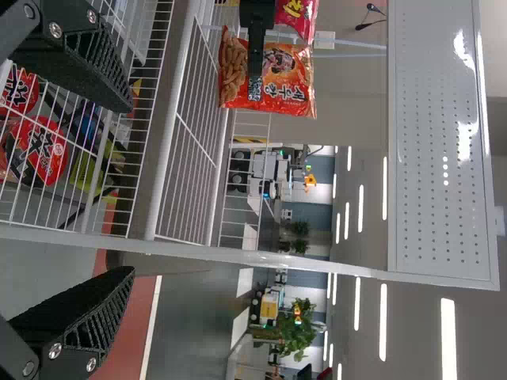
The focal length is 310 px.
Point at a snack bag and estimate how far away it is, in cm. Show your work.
Position in the image: (287, 67)
Edge pixels: (264, 111), (272, 43)
Apparent size = sqrt((272 - 264)^2 + (111 - 43)^2) = 68 px
Actual size ≈ 14.4 cm
Distance = focal length * actual size / apparent size = 310 * 14.4 / 68 = 65.6 cm
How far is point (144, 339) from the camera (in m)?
2.422
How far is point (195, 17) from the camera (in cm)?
45.0
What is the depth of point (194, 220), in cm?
54.3
